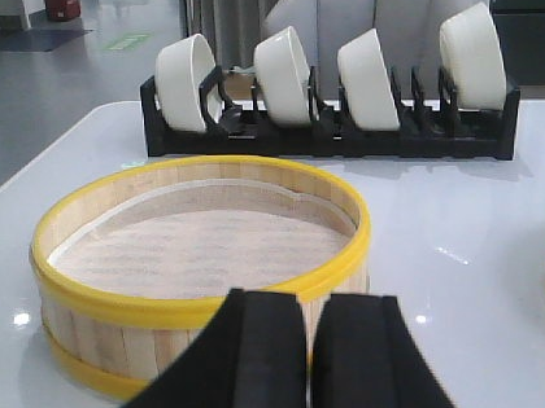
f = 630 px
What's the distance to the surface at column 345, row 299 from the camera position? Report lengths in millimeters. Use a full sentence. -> In this image, the depth of the surface at column 345, row 299 is roughly 111 mm.
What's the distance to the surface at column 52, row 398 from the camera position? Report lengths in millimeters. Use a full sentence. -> In this image, the depth of the surface at column 52, row 398 is roughly 377 mm.
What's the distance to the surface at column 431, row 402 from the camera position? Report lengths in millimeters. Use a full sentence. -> In this image, the depth of the surface at column 431, row 402 is roughly 85 mm.
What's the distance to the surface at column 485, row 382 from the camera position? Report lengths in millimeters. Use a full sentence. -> In this image, the depth of the surface at column 485, row 382 is roughly 369 mm.
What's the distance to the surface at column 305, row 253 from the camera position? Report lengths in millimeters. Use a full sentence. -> In this image, the depth of the surface at column 305, row 253 is roughly 456 mm.
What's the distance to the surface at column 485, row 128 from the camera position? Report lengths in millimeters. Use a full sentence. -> In this image, the depth of the surface at column 485, row 128 is roughly 687 mm.
